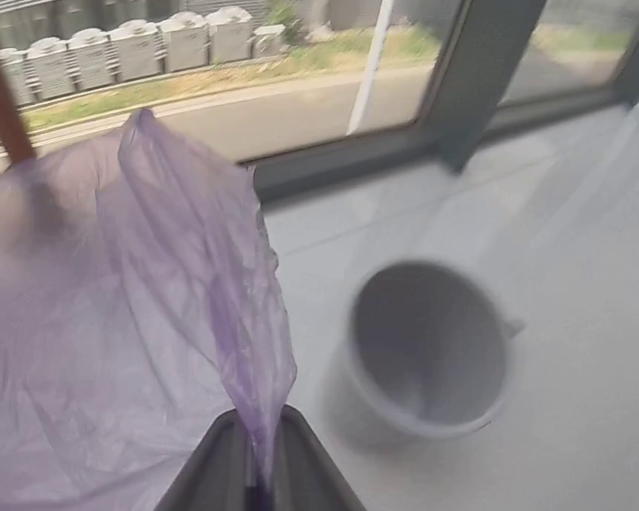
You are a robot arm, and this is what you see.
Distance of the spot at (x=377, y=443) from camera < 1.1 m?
yep
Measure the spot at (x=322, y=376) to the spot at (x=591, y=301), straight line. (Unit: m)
around 0.690 m
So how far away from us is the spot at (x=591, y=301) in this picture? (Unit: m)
around 0.853 m
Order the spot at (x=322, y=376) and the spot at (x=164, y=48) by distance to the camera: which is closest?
the spot at (x=164, y=48)
